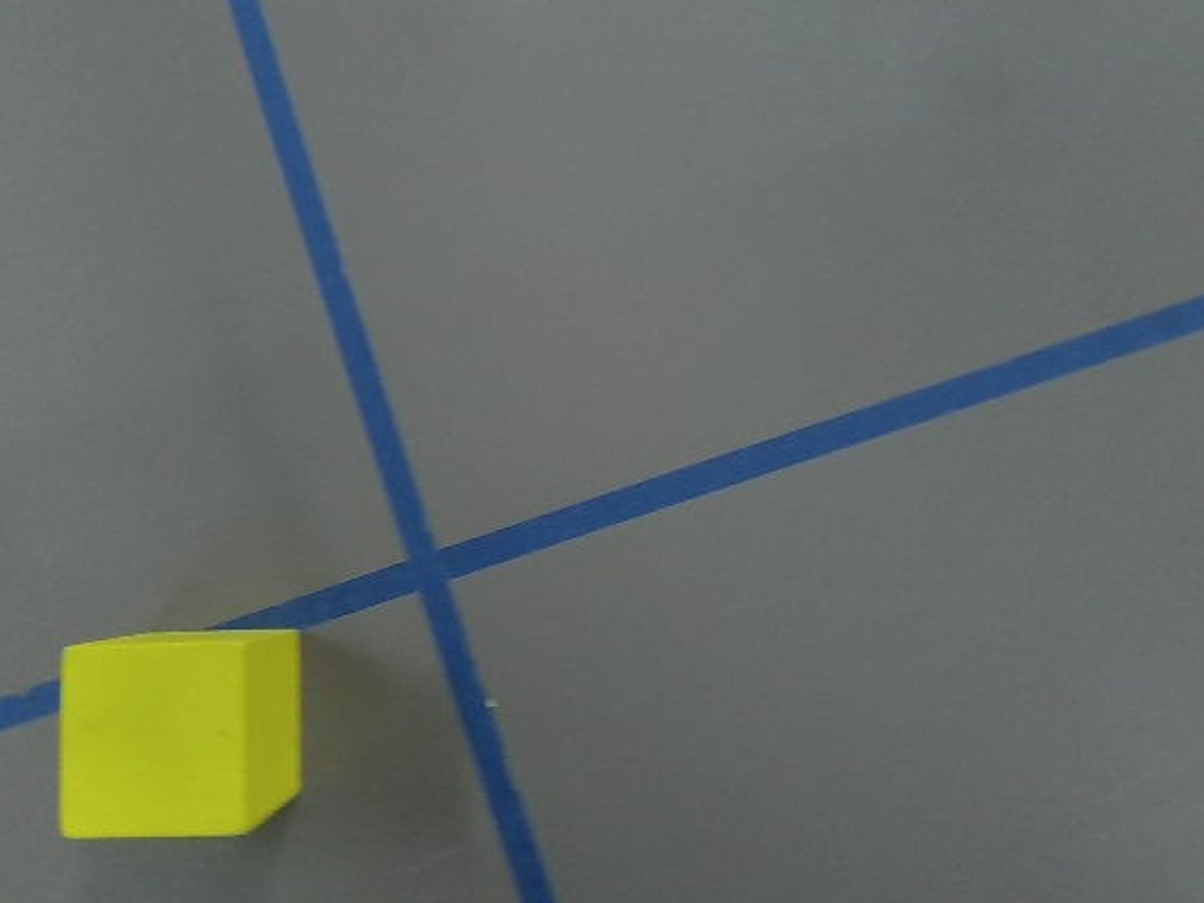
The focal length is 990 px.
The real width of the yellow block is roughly 7.0 cm.
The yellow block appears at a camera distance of 26.4 cm.
